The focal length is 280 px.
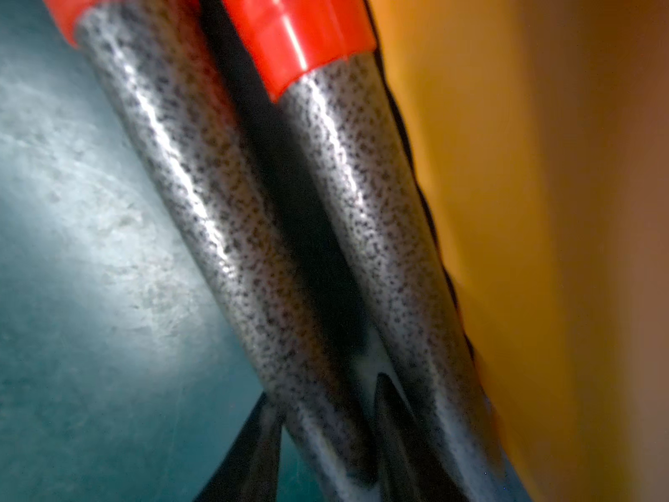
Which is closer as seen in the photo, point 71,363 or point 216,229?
point 216,229

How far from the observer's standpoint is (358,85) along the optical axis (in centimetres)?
6.0

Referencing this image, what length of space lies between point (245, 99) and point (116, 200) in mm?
44

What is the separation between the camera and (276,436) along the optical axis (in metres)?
0.084

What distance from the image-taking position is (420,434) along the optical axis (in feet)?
0.248

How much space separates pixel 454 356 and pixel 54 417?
13.1cm

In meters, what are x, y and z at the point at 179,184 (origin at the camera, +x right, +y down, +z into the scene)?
(-0.033, -0.013, 0.058)

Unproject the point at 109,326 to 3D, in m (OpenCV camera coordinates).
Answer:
(-0.071, 0.022, 0.086)

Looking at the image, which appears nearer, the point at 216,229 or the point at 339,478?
the point at 216,229

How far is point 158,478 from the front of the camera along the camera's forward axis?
0.107m

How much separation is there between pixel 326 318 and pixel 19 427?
0.357 ft

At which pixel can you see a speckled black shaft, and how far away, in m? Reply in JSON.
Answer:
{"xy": [204, 195], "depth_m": 0.059}

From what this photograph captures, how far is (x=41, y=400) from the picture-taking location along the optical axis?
0.089 meters

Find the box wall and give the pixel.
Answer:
(486,174)

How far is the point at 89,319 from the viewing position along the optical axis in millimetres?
84

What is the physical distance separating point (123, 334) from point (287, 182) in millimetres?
69

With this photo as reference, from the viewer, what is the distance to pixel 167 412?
9.8cm

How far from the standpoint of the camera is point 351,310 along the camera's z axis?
0.097 m
